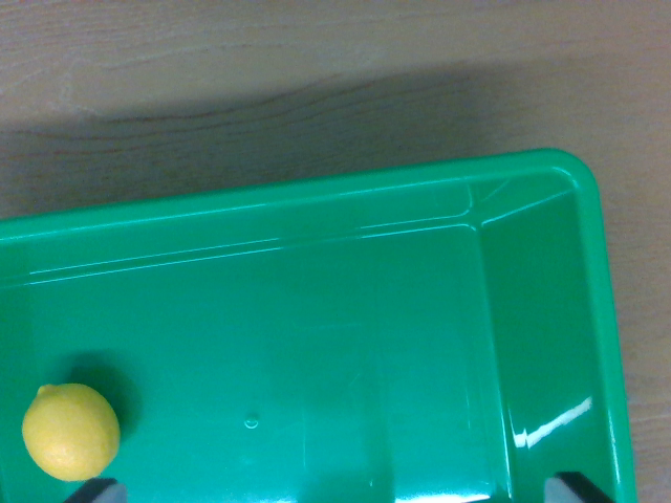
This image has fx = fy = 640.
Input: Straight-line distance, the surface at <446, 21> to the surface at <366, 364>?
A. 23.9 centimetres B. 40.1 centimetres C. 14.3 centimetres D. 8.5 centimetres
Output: A. 23.9 centimetres
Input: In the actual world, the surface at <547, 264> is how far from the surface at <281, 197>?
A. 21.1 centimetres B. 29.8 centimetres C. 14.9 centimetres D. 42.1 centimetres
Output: C. 14.9 centimetres
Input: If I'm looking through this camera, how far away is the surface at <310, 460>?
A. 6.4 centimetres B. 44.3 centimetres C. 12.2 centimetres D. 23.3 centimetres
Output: B. 44.3 centimetres
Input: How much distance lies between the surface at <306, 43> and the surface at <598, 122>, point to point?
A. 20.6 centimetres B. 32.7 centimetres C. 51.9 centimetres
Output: A. 20.6 centimetres
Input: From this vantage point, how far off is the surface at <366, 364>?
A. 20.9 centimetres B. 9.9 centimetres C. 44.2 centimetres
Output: C. 44.2 centimetres
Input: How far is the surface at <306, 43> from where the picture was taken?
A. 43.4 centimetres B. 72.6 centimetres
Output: A. 43.4 centimetres
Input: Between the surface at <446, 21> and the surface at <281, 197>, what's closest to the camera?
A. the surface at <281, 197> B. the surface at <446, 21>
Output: A. the surface at <281, 197>
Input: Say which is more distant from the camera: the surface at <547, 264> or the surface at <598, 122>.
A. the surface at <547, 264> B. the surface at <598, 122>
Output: B. the surface at <598, 122>
